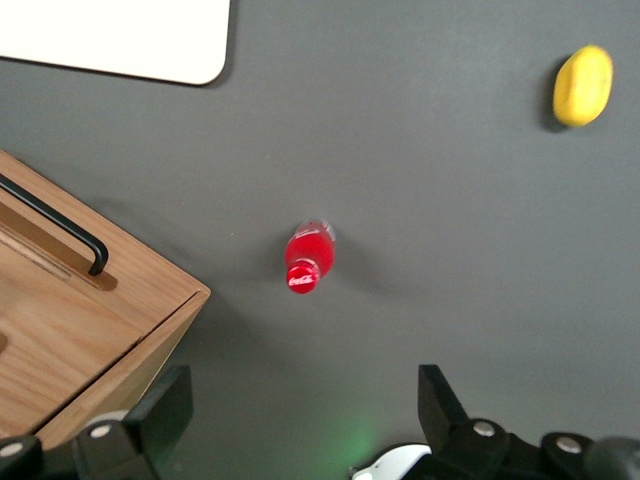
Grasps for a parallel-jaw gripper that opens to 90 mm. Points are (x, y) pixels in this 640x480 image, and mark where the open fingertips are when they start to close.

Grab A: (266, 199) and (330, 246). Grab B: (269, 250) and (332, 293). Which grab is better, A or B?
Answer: B

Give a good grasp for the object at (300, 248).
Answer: [[285, 245], [327, 285]]

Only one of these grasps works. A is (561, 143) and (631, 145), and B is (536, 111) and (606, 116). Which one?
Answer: B

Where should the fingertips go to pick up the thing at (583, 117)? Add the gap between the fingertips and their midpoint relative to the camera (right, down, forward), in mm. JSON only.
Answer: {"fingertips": [[544, 79], [610, 92]], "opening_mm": 81, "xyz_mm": [297, -182, 449]}

